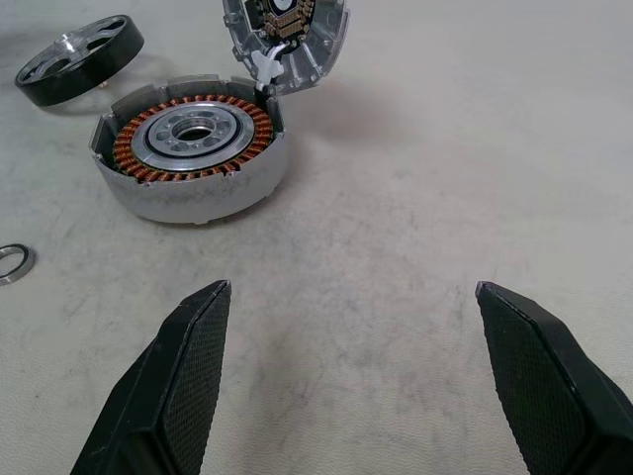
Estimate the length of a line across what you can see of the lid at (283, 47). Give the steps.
Physical span ~ 5.5 cm
Edges: (233, 47), (340, 47)
Apparent span = 340 - 233 = 107 px
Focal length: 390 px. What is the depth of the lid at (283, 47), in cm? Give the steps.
Distance = focal length * physical span / apparent span = 390 * 5.5 / 107 = 20.0 cm
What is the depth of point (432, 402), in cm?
12.5
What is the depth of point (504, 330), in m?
0.09
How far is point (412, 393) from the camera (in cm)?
12.7
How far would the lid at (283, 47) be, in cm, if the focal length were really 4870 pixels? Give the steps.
Distance = focal length * physical span / apparent span = 4870 * 5.5 / 107 = 250.3 cm
